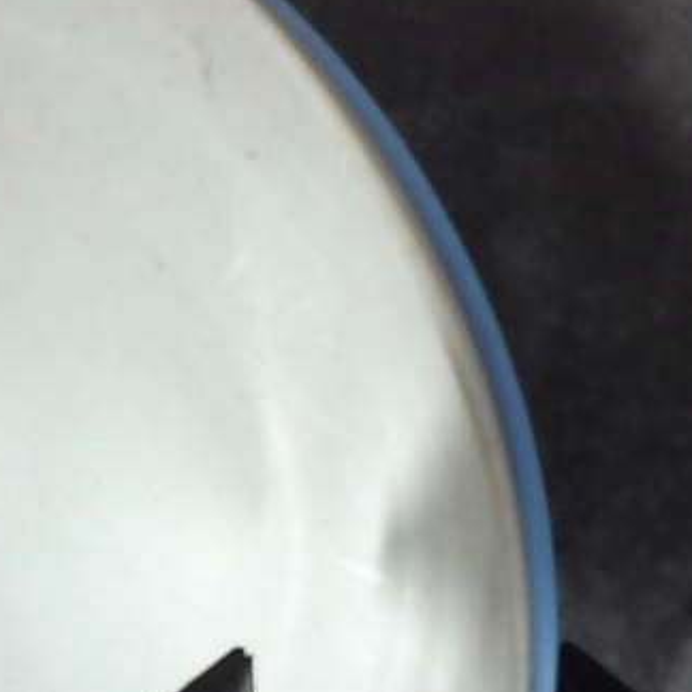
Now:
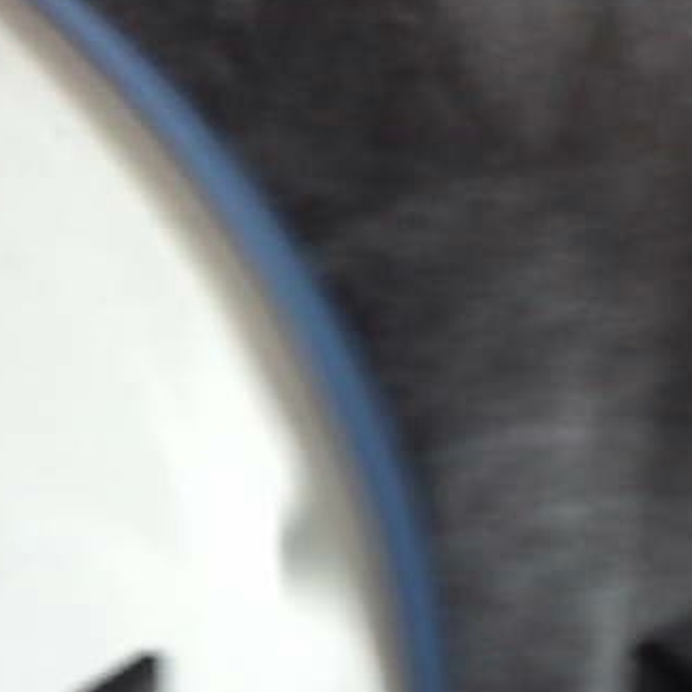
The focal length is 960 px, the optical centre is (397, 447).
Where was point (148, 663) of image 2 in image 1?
on the gripper
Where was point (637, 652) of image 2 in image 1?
on the gripper
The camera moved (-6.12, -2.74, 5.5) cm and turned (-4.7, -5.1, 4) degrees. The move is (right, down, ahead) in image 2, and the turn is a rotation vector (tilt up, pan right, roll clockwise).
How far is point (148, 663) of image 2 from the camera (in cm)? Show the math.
Same point in image 1: it moves with the camera, so can't triangulate
Depth ≈ 11.8 cm
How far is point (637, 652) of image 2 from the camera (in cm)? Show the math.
Same point in image 1: it moves with the camera, so can't triangulate
Depth ≈ 11.8 cm
